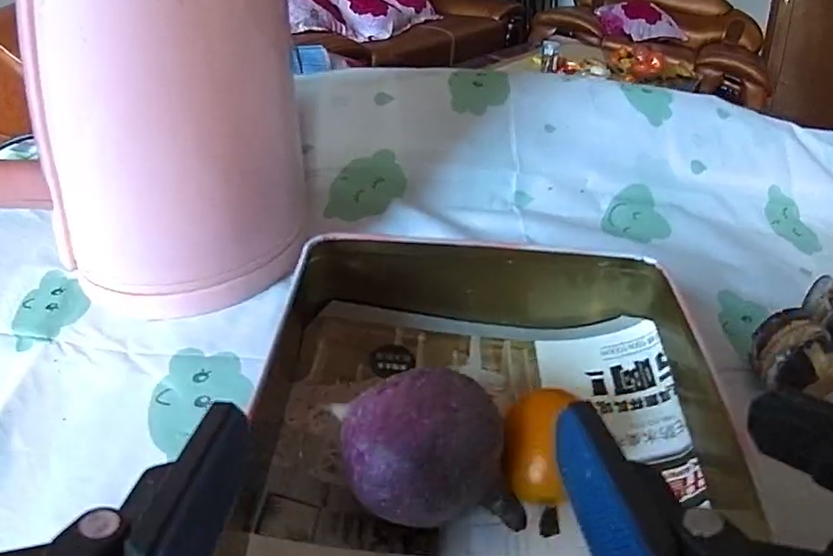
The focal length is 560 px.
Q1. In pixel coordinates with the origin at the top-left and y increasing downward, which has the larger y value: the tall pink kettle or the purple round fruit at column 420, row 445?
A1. The purple round fruit

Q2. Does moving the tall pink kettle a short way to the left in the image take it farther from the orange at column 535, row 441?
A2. Yes

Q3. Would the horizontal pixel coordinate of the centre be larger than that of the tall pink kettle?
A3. Yes

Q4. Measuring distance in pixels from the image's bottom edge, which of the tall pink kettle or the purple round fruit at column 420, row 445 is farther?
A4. The tall pink kettle

